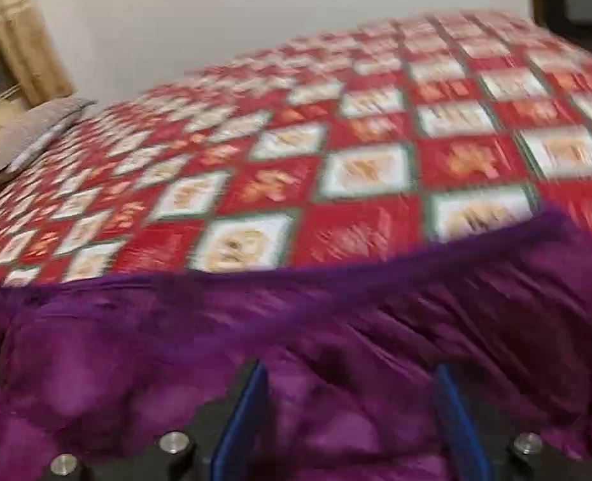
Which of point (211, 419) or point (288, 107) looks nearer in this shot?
point (211, 419)

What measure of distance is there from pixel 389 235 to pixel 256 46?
191.6cm

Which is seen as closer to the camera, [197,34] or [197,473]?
[197,473]

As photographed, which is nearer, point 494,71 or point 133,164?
point 494,71

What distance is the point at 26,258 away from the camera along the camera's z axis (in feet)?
1.633

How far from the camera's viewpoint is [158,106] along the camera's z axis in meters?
0.913

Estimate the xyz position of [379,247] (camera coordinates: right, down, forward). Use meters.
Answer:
(0.060, 0.005, 0.277)

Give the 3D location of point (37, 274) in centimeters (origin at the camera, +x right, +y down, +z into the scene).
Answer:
(-35.7, 3.8, 45.1)

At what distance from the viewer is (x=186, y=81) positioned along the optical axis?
3.586 ft

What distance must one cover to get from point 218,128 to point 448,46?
449 mm

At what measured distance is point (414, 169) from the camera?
33.8 cm

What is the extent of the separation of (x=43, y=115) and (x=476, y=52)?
1489 mm

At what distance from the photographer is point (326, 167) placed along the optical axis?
38.6cm

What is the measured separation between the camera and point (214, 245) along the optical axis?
337mm

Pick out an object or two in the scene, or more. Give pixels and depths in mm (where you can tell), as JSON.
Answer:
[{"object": "folded jacket", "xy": [332, 344]}, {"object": "bed", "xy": [421, 153], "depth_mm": 357}]

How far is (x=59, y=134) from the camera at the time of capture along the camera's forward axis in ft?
4.215

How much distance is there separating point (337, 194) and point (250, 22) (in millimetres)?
1841

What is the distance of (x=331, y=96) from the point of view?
1.836 ft
